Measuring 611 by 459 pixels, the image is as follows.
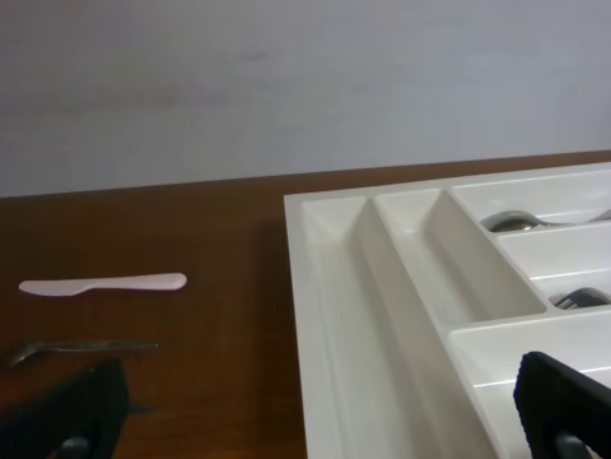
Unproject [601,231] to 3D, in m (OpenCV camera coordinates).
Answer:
(0.264, 0.002, 0.353)

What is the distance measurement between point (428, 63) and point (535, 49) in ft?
0.483

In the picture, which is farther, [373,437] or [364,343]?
[364,343]

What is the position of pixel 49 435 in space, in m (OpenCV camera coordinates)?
(-0.043, 0.035, 0.071)

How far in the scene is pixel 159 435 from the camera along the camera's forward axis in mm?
271

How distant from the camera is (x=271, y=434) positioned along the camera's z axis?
26.4 cm

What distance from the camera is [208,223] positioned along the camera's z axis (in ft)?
1.658

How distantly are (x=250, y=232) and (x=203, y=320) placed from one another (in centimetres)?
14.3

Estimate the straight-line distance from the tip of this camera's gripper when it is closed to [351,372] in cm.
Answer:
22.2

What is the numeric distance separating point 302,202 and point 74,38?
35.9cm

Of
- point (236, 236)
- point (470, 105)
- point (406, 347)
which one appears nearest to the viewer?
point (406, 347)

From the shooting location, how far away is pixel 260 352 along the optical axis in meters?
0.324

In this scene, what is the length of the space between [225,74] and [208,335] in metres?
0.352

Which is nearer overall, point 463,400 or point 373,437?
point 463,400

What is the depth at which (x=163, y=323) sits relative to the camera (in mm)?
361

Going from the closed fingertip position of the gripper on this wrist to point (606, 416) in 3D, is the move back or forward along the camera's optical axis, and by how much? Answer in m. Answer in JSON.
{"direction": "back", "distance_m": 0.031}

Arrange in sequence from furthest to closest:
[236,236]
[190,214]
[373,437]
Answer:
[190,214] > [236,236] > [373,437]

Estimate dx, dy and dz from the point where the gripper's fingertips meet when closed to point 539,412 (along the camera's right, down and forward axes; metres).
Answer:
(0.046, 0.005, -0.011)

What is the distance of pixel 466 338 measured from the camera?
261 mm

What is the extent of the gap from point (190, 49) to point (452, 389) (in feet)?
1.610

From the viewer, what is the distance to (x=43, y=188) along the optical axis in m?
0.611

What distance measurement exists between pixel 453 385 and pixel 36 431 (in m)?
0.223

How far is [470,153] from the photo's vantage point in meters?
0.604

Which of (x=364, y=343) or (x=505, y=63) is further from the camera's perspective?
(x=505, y=63)

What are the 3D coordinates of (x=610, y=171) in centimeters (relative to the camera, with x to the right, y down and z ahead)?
(34.1, -6.5, 44.3)

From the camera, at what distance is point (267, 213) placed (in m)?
0.516

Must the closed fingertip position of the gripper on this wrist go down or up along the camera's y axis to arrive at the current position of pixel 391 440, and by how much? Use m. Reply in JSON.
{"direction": "down", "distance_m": 0.099}
